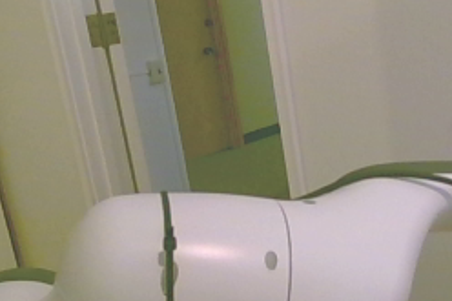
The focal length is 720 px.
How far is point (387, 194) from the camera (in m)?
0.437
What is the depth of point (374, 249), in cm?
40.1
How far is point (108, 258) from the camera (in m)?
0.347
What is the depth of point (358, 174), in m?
0.455
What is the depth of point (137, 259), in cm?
34.9
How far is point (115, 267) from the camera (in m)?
0.346
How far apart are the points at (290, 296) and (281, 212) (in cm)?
5.3
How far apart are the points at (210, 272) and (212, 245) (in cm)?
1.4
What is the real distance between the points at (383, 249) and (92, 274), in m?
0.156
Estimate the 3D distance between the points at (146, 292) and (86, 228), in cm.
4.7
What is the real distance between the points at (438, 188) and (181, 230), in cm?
17.9
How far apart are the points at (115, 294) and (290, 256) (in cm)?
8.8
